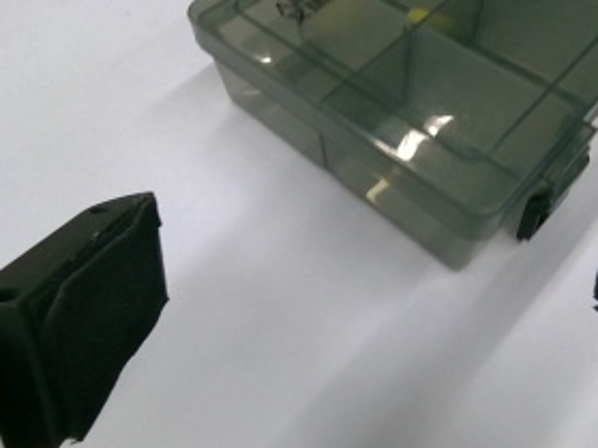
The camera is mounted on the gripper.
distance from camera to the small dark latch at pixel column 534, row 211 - 14 cm
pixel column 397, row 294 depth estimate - 16 cm
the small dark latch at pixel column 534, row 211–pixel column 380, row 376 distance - 7 cm
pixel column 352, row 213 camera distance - 17 cm
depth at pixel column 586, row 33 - 16 cm
